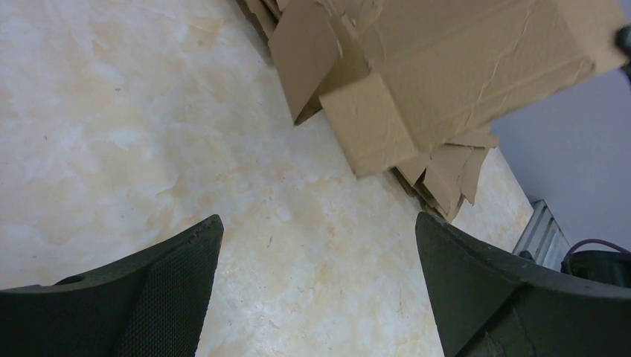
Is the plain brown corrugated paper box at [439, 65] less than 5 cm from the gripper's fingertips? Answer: No.
